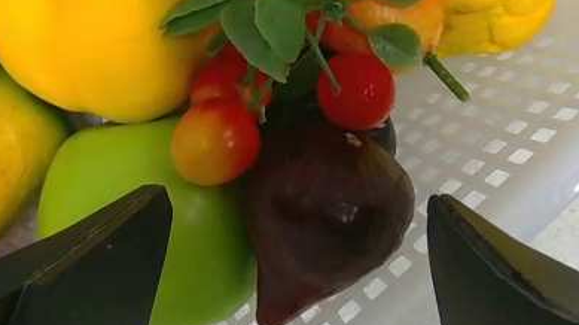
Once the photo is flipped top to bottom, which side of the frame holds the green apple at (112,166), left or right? left
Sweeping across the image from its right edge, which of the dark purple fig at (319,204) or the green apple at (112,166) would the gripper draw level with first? the dark purple fig
